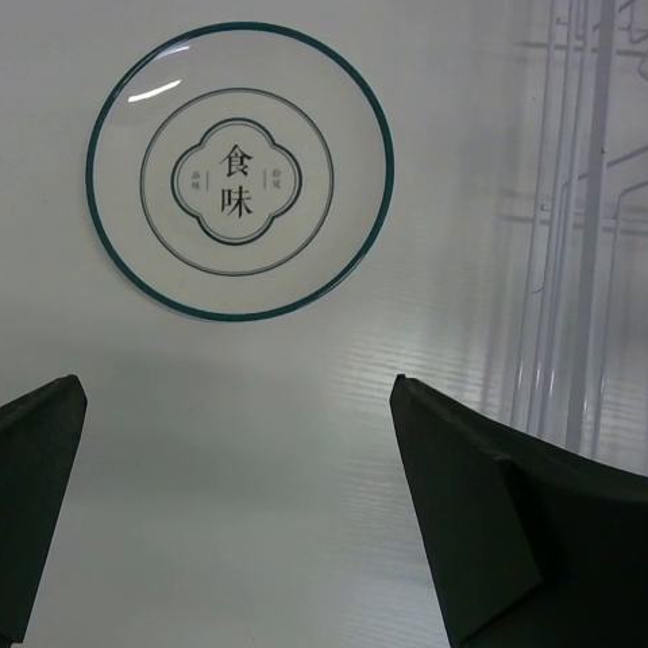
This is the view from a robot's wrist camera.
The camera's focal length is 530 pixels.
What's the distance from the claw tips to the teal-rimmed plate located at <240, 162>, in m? 0.212 metres.
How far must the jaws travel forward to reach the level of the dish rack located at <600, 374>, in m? 0.089 metres.
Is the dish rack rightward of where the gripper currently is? Yep.
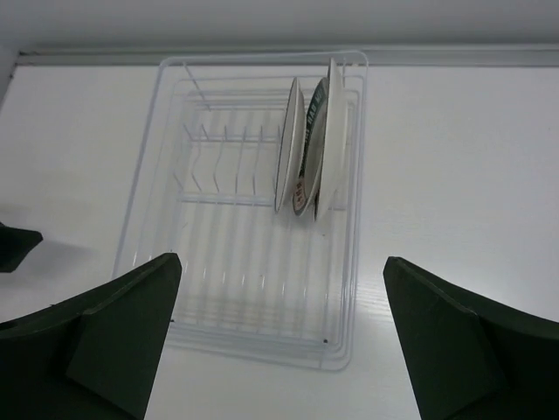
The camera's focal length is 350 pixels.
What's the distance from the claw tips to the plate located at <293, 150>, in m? 0.292 metres.
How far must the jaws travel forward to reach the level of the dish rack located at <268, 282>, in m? 0.177 metres.
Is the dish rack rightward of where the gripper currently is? Nope.
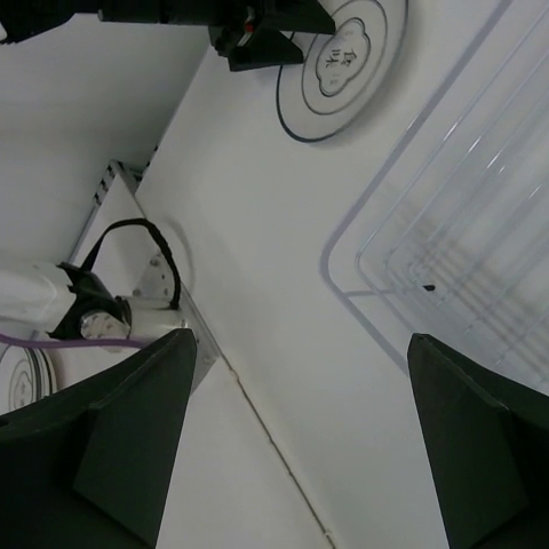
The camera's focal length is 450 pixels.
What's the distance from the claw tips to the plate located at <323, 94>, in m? 0.393 metres.
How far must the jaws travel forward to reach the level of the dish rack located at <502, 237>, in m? 0.169 metres.
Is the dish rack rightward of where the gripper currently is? Yep.
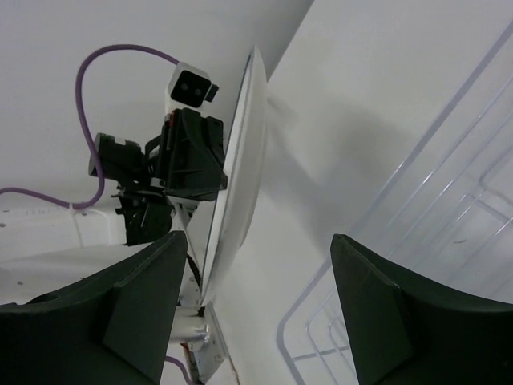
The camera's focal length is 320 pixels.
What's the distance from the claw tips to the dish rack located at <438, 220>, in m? 0.256 metres.
